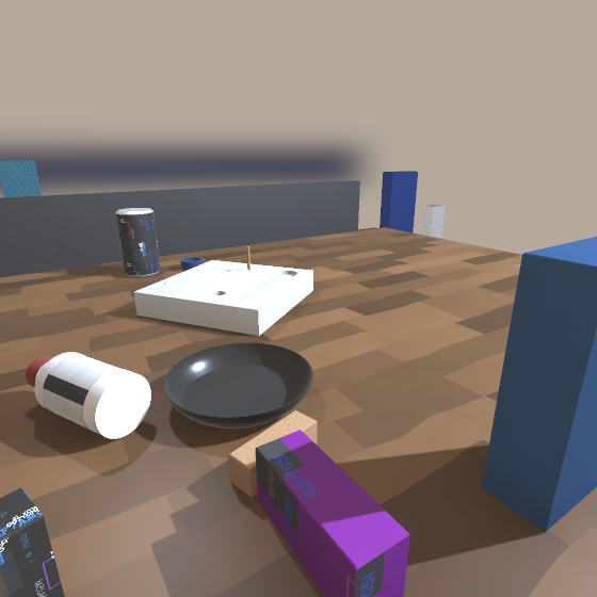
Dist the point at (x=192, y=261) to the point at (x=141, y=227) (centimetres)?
11.3
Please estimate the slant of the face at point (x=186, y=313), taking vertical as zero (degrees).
0
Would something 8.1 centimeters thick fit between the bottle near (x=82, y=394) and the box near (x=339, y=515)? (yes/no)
yes
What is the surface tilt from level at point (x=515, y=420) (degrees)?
90
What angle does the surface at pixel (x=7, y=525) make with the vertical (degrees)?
90
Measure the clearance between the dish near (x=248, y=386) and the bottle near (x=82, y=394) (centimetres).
1.1
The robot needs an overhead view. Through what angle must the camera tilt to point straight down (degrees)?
71
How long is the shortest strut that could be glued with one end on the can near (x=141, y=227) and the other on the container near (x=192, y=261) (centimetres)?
3.9
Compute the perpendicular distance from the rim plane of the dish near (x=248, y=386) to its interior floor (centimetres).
2.0
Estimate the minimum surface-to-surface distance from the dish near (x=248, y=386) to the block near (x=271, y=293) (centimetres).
7.3
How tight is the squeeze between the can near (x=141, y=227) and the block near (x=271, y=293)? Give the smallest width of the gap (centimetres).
11.6
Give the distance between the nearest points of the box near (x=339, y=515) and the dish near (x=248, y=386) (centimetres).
5.4
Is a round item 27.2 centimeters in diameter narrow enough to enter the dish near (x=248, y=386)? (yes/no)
no
